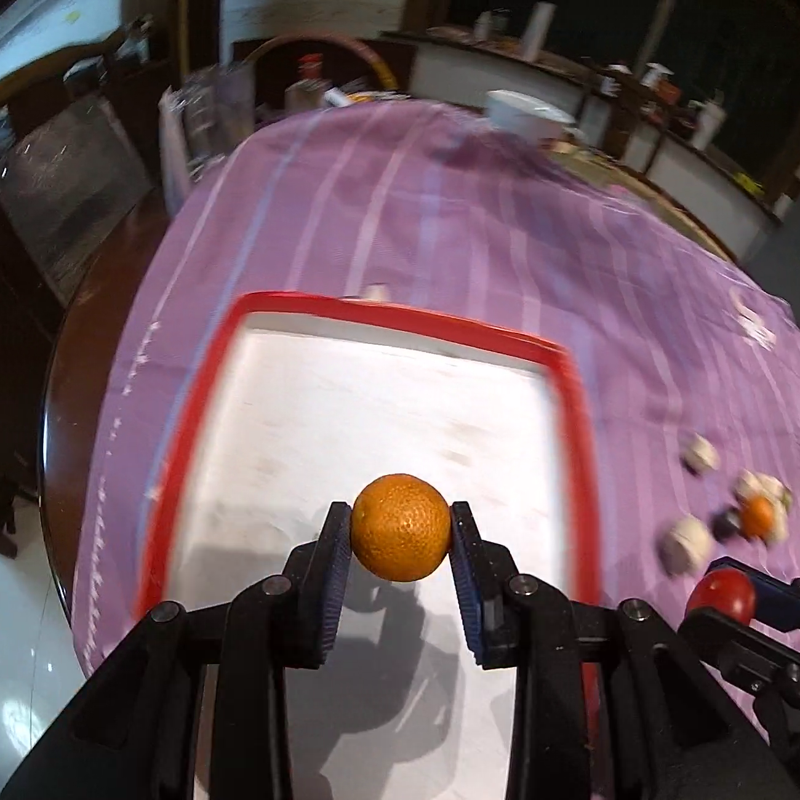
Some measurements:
Query: For a two-finger grasp, how wide is the orange located at (400, 517)? Roughly is fine. Tell me briefly.
Result: The orange located at (400, 517) is approximately 3cm in width.
Query: Looking at this photo, is the purple striped cloth located at (413, 198) or the orange located at (400, 517) farther from where the picture was taken? Answer in a sentence.
Result: Of the purple striped cloth located at (413, 198) and the orange located at (400, 517), the camera is farther from the purple striped cloth.
